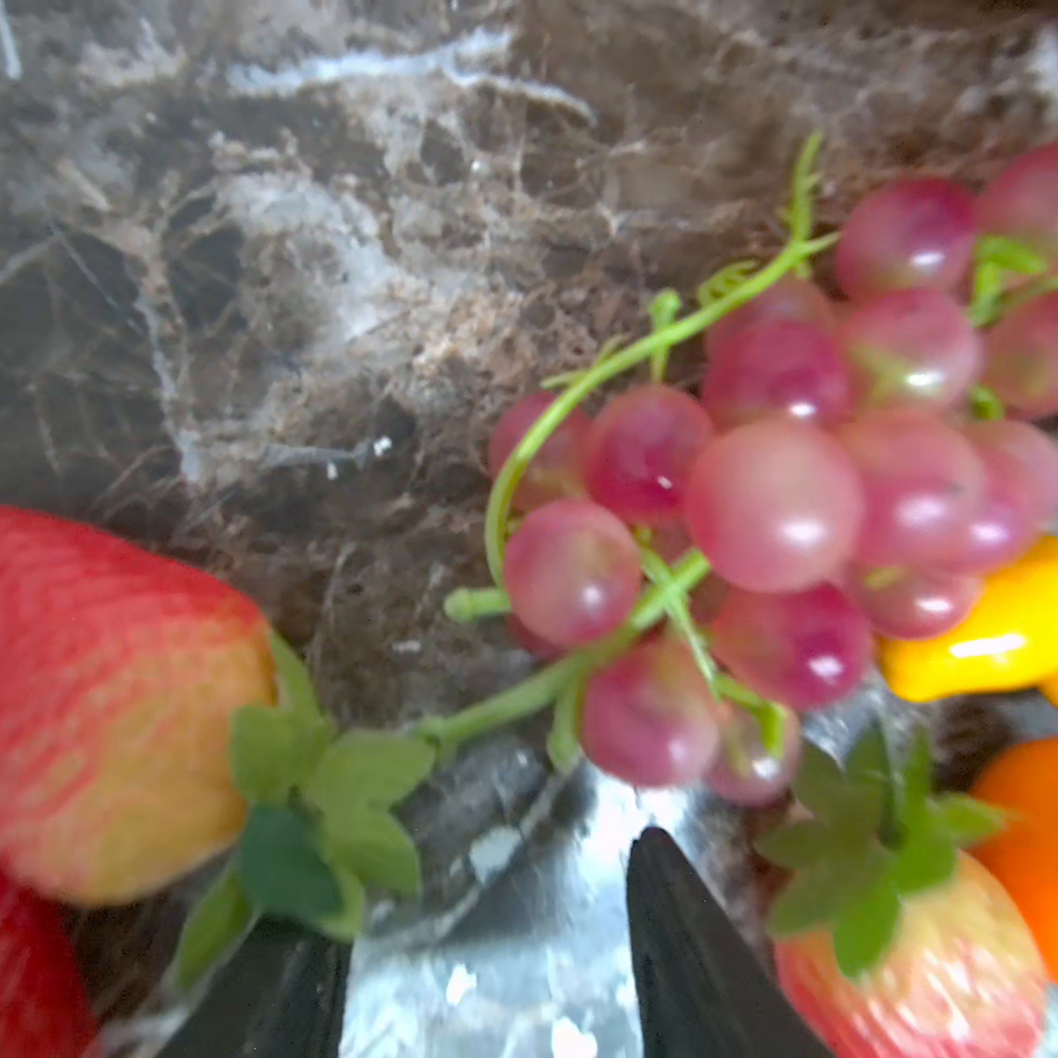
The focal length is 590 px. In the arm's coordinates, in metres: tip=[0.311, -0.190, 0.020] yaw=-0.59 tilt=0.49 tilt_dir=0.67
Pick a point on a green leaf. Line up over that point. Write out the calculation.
Green leaf: pixel (289, 879)
Where the gripper would land: (475, 833)
Offset right in the image ≈ -0.027 m
Offset up in the image ≈ 0.012 m (measured in the arm's xy plane; from this camera angle, the point appears below the landing spot)
Image right, in the arm's axes = (cos(yaw), sin(yaw)) = (cos(-0.59), sin(-0.59)) = (0.831, -0.556)
Image up, in the arm's axes = (-sin(yaw), cos(yaw)) = (0.556, 0.831)
Move = offset right × image right + offset up × image up = -0.027 × (0.831, -0.556) + 0.012 × (0.556, 0.831) = (-0.016, 0.025) m
Goal = tip + move = (0.311, -0.190) + (-0.016, 0.025) = (0.295, -0.165) m
Distance to move = √((-0.016)² + 0.025²) = 0.030 m
Already lined up (within 0.02 m)? 0.030 ≥ 0.02, so no
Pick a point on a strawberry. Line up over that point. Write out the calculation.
Strawberry: pixel (48, 666)
Where the gripper would land: (475, 833)
Offset right in the image ≈ -0.054 m
Offset up in the image ≈ 0.036 m
Image right, in the arm's axes = (cos(yaw), sin(yaw)) = (cos(-0.59), sin(-0.59)) = (0.831, -0.556)
Image up, in the arm's axes = (-sin(yaw), cos(yaw)) = (0.556, 0.831)
Move = offset right × image right + offset up × image up = -0.054 × (0.831, -0.556) + 0.036 × (0.556, 0.831) = (-0.025, 0.060) m
Goal = tip + move = (0.311, -0.190) + (-0.025, 0.060) = (0.286, -0.130) m
Distance to move = √((-0.025)² + 0.060²) = 0.065 m
Already lined up (within 0.02 m)? 0.065 ≥ 0.02, so no
